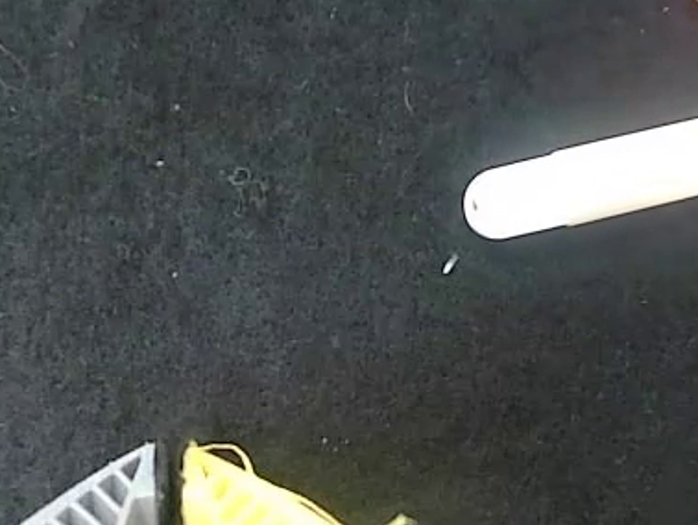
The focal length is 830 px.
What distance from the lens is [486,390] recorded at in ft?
0.51

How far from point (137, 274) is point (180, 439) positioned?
31 millimetres

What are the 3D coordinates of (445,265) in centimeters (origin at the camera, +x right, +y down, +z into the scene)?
(1.8, 0.1, 15.9)

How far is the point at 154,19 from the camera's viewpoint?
160mm

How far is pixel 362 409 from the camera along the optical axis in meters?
0.15

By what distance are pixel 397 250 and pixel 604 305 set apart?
1.58 inches

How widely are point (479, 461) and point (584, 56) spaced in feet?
0.26

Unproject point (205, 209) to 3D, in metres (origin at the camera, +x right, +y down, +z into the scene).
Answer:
(-0.027, -0.010, 0.156)

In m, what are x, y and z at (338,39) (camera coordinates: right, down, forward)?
(-0.002, -0.042, 0.163)

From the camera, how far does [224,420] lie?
0.493 ft

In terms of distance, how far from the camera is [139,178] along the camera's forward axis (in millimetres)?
155

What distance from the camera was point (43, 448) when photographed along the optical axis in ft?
0.48

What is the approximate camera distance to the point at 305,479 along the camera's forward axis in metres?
0.15

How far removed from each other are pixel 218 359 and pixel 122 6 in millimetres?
69

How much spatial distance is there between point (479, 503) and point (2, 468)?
0.286 ft

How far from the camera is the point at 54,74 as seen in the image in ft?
0.51

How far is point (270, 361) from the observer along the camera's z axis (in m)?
0.15
